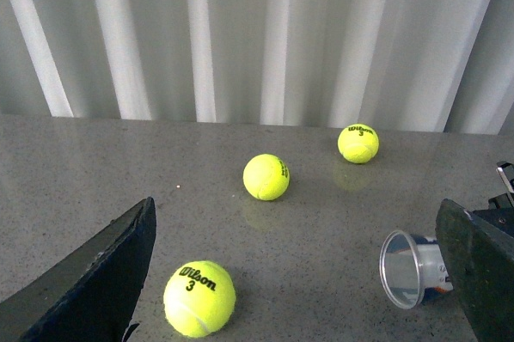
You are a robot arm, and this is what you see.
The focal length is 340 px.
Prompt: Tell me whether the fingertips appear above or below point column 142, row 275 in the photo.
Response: above

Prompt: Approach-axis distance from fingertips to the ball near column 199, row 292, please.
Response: about 119 mm

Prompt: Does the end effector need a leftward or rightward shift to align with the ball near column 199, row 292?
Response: left

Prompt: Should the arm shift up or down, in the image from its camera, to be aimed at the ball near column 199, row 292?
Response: down

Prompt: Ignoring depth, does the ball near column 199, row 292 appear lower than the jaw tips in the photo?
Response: yes

